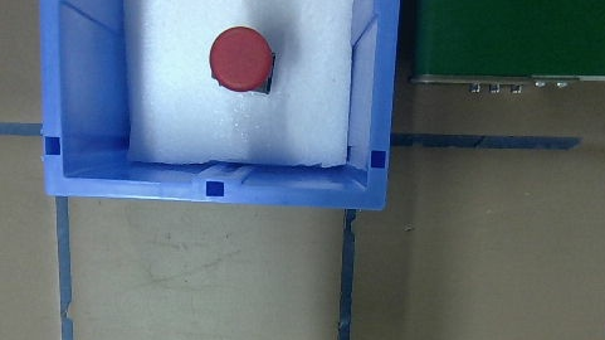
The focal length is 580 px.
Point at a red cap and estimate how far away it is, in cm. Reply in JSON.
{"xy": [240, 57], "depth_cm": 35.7}
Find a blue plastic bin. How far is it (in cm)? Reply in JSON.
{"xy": [84, 87], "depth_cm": 36.2}
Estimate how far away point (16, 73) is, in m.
0.456
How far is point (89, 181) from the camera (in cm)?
33.4
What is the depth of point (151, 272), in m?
0.488
